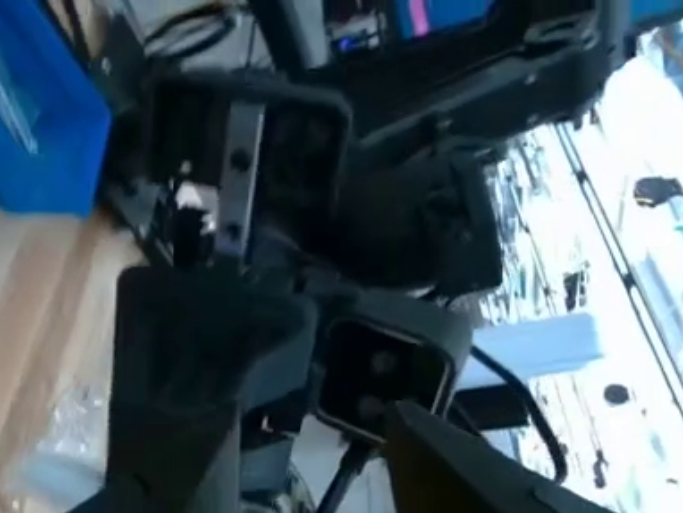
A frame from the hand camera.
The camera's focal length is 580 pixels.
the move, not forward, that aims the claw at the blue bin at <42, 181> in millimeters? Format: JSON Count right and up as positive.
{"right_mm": -148, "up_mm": 11}
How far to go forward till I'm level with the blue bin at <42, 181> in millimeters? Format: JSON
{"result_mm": 278}
